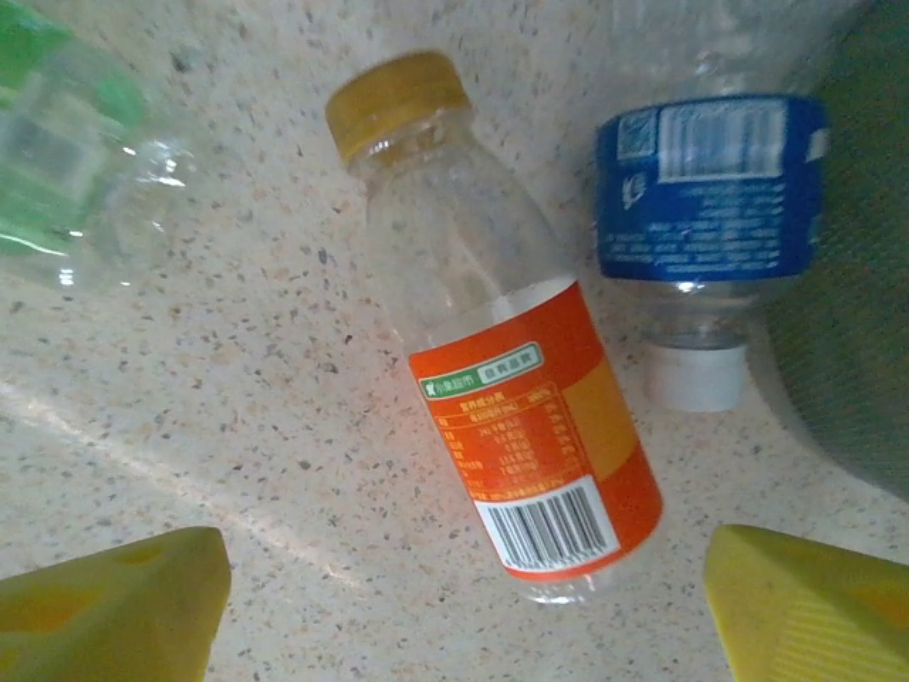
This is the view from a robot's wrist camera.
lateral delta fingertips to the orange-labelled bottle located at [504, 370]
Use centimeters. 1cm to the right
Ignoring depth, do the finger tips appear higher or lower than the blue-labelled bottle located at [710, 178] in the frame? lower
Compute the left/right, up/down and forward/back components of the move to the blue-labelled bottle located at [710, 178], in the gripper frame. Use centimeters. 6cm to the right / 5cm up / 8cm forward
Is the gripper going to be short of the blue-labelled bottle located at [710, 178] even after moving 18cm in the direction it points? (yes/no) no
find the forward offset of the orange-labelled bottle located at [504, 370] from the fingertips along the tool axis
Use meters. about 0.06m
